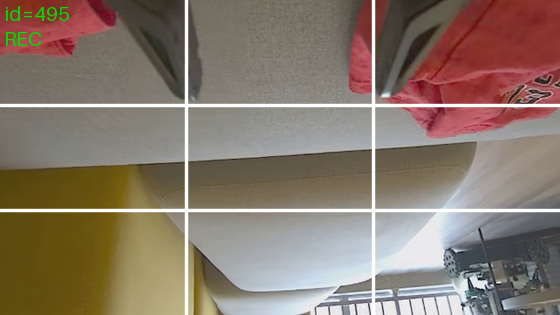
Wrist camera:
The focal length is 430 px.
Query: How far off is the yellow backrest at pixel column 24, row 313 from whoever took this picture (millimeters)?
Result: 563
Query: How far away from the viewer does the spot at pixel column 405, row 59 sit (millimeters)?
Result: 91
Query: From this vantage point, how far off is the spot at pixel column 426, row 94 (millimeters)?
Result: 256
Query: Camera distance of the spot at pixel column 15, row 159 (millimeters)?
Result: 471
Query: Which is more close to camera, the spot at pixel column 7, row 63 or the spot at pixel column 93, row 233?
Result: spot at pixel column 7, row 63
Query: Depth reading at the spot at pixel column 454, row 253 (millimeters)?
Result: 3077
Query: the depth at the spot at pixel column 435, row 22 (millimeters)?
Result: 79
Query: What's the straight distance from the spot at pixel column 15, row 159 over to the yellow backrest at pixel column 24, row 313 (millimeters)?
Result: 218
